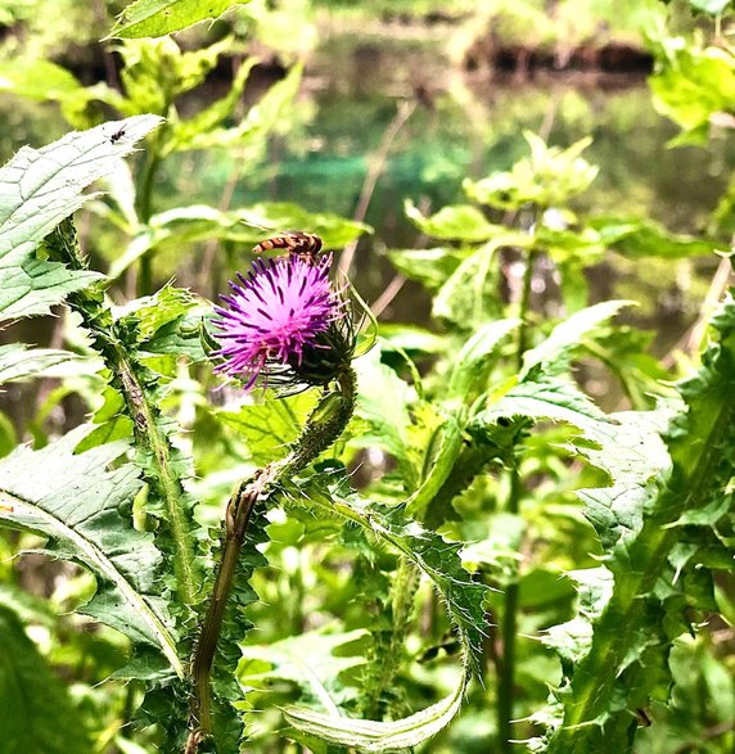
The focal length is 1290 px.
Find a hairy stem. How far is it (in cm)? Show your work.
Pixel: (239, 527)
Endpoints: (185, 750), (347, 365)
Span in the image = sqrt((347 - 185)^2 + (750 - 365)^2) = 418 px
Actual span: about 7.0 cm
Depth = focal length * actual span / span in the image = 1290 * 7.0 / 418 = 21.6 cm
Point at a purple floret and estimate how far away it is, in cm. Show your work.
Pixel: (275, 315)
Endpoints: (217, 370), (330, 260)
Span in the image = sqrt((330 - 217)^2 + (370 - 260)^2) = 158 px
Actual span: about 2.7 cm
Depth = focal length * actual span / span in the image = 1290 * 2.7 / 158 = 22.0 cm
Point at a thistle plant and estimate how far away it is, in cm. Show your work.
Pixel: (283, 355)
Endpoints: (194, 748), (310, 258)
Span in the image = sqrt((310 - 194)^2 + (748 - 258)^2) = 504 px
Actual span: about 8.4 cm
Depth = focal length * actual span / span in the image = 1290 * 8.4 / 504 = 21.5 cm
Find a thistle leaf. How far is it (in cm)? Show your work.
Pixel: (445, 585)
Endpoints: (393, 508), (406, 746)
Span in the image = sqrt((406 - 393)^2 + (746 - 508)^2) = 238 px
Actual span: about 4.0 cm
Depth = focal length * actual span / span in the image = 1290 * 4.0 / 238 = 21.7 cm
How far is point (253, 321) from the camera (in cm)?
21.5
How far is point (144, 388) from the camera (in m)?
0.246
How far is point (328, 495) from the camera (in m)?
0.217
